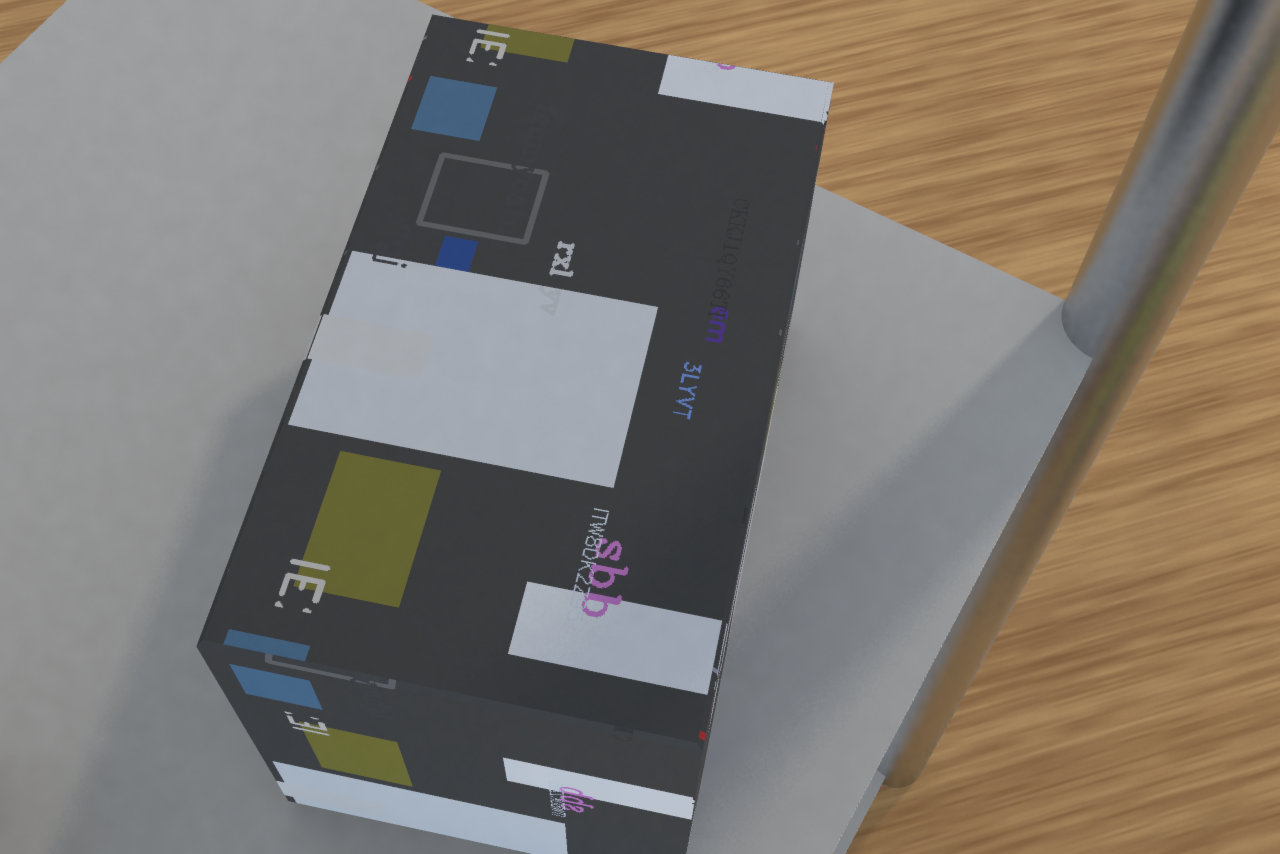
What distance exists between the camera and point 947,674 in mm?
473

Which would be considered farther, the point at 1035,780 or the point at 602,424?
the point at 1035,780

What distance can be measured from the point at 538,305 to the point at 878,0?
1.862 feet

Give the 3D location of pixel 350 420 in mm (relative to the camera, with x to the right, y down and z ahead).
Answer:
(-42, -1, 229)

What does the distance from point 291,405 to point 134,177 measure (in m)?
0.135

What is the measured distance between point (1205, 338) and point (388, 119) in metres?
0.433

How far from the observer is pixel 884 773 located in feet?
1.842

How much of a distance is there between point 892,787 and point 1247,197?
0.322m

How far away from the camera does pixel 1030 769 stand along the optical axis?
1.884ft

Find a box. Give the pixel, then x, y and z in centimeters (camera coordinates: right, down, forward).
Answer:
(527, 447), at (-1.6, 0.3, 22.8)

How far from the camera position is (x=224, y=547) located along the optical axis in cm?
29.8

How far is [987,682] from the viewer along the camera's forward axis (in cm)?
59.0

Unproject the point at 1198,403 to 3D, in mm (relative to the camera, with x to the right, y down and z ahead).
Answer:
(229, -10, 652)

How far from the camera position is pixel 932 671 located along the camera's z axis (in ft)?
1.563

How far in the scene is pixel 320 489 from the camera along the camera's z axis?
0.224 meters

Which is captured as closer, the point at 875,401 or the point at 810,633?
the point at 810,633

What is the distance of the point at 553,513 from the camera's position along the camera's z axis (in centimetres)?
22.3

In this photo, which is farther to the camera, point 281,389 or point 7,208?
point 7,208
